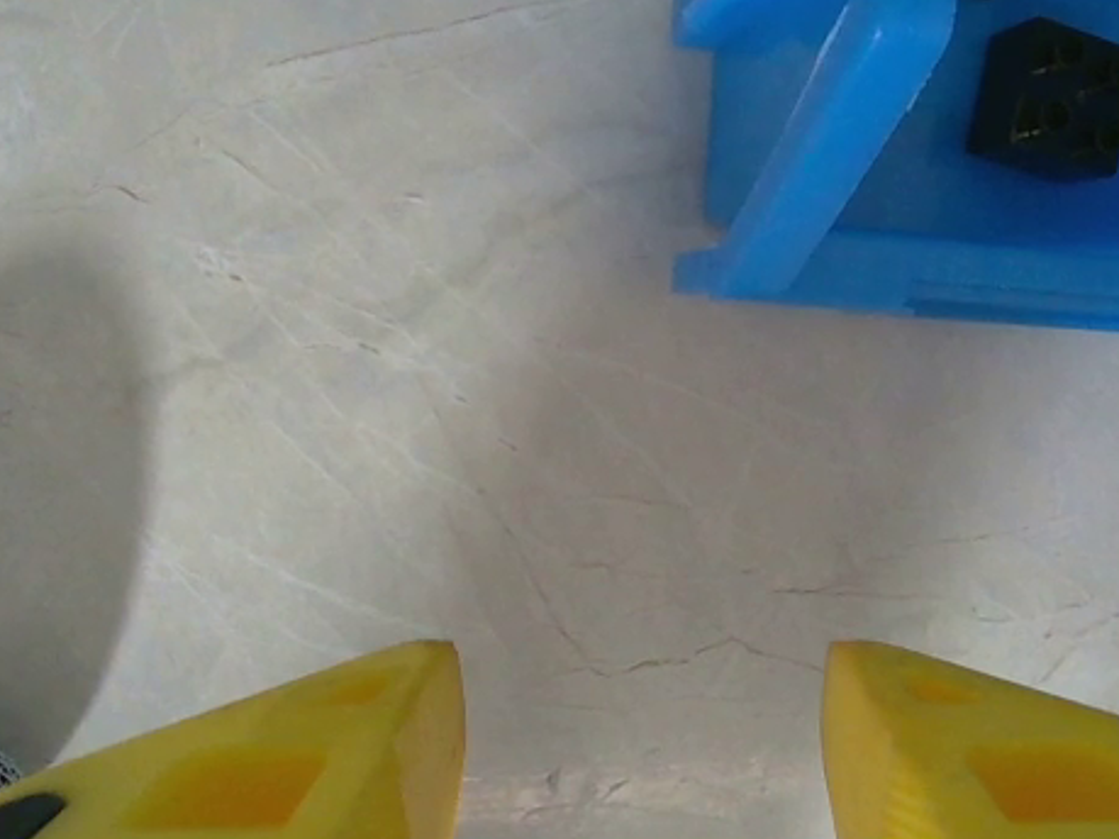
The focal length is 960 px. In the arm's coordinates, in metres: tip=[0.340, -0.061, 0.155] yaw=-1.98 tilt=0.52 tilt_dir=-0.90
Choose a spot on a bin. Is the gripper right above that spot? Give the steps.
Bin: at (844, 110)
Spot straight below the gripper: (490, 484)
Error right in the picture ≈ 0.039 m
Error up in the picture ≈ 0.066 m
Picture right, in the arm's axes = (cos(yaw), sin(yaw)) = (cos(-1.98), sin(-1.98)) = (-0.398, -0.917)
Picture up, in the arm's axes = (-sin(yaw), cos(yaw)) = (0.917, -0.398)
Move = error right · picture right + error up · picture up = 0.039 · (-0.398, -0.917) + 0.066 · (0.917, -0.398) = (0.045, -0.062) m
Goal = tip + move = (0.340, -0.061) + (0.045, -0.062) = (0.385, -0.123) m
Length of the move = √(0.045² + (-0.062)²) = 0.077 m
Lined up (within 0.02 m)? 0.077 ≥ 0.02, so no
